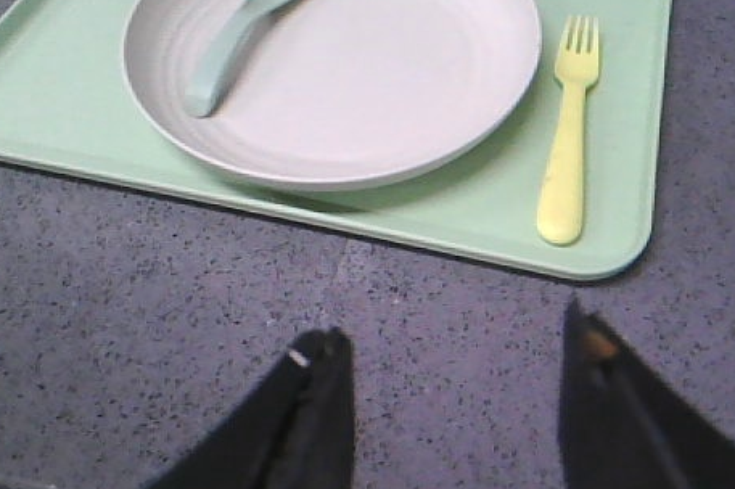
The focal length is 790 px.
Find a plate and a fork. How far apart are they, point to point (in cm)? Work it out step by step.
Plate: at (404, 55), depth ≈ 45.9 cm
Fork: at (562, 197), depth ≈ 38.3 cm
Difference across the image ≈ 11.2 cm
Depth difference = 45.9 - 38.3 = 7.6 cm
Straight-line distance = √(difference across the image² + depth difference²) = √(11.2² + 7.6²) = 13.5 cm
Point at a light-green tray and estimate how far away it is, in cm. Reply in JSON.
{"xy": [36, 97], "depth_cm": 43.5}
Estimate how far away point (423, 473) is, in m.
0.308
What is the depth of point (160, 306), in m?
0.354
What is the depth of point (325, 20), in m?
0.476
